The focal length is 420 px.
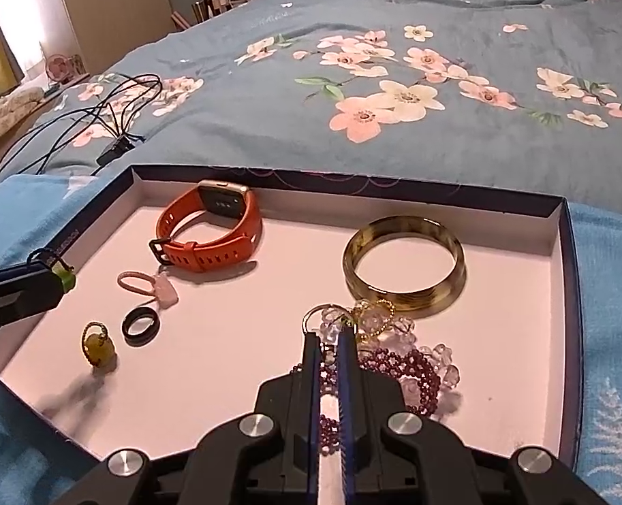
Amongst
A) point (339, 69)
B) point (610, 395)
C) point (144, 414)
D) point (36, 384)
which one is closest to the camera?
point (610, 395)

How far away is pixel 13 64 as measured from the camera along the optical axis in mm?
1806

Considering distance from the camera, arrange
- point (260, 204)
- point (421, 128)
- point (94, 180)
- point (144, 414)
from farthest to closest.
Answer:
point (421, 128)
point (94, 180)
point (260, 204)
point (144, 414)

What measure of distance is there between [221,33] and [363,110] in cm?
84.9

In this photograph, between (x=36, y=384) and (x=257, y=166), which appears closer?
(x=36, y=384)

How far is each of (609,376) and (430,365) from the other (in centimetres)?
8.4

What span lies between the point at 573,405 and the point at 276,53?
0.680 m

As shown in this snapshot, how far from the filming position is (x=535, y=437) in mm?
133

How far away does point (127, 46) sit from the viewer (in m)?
2.266

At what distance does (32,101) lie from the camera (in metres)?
1.802

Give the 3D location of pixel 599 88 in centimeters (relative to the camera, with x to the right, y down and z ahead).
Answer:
(48.6, -27.6, 54.6)

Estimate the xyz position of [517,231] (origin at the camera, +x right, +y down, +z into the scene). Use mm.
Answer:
(108, -11, 201)

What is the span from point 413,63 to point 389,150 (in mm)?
296

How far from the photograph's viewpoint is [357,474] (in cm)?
7.1

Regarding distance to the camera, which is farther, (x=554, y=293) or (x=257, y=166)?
(x=257, y=166)

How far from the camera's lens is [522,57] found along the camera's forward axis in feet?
2.177

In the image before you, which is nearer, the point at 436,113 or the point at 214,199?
the point at 214,199

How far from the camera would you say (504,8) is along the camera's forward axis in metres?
0.966

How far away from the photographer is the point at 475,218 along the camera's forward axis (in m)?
0.210

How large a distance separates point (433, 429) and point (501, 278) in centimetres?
13.9

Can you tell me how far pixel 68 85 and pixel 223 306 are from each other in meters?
2.457

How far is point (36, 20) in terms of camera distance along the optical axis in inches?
74.92

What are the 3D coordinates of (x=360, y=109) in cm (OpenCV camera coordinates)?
(5.8, -16.7, 46.9)
